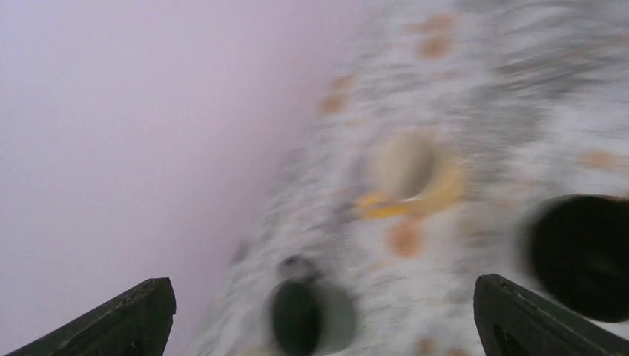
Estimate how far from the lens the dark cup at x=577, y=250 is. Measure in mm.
210
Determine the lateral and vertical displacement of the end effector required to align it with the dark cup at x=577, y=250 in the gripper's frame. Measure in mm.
170 right, 61 down
